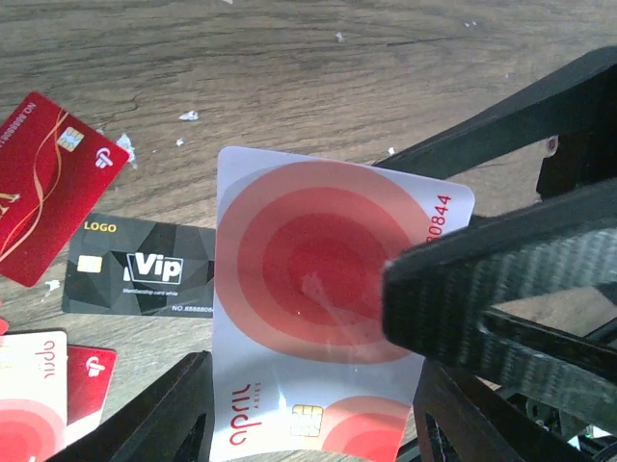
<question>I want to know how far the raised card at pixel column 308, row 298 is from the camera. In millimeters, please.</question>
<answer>85</answer>
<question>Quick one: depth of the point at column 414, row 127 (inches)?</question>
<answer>11.2</answer>
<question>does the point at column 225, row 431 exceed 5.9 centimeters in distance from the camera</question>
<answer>yes</answer>
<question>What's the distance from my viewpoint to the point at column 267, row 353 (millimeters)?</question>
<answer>90</answer>
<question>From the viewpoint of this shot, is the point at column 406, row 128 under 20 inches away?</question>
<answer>yes</answer>
